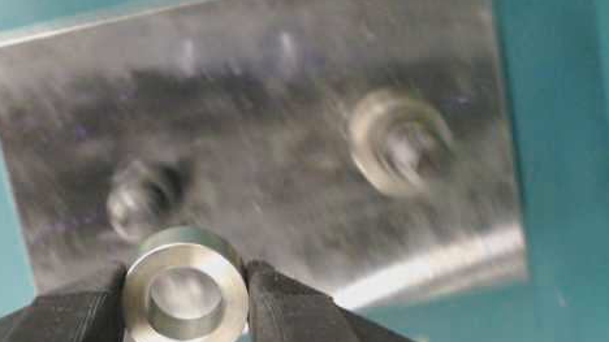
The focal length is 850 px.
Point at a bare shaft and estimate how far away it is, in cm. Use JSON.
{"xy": [143, 198], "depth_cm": 20.6}
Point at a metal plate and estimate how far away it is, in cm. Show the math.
Pixel: (279, 74)
Endpoints: (15, 207), (505, 108)
Size in the image = √((505 - 15)² + (207 - 108)²) = 500 px
Real size ≈ 14.6 cm
Distance = focal length × real size / size in the image = 850 × 14.6 / 500 = 24.8 cm
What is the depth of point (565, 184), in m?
0.270
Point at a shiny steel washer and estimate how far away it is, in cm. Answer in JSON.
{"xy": [186, 295], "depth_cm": 25.8}
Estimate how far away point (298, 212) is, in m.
0.251
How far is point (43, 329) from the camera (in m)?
0.114
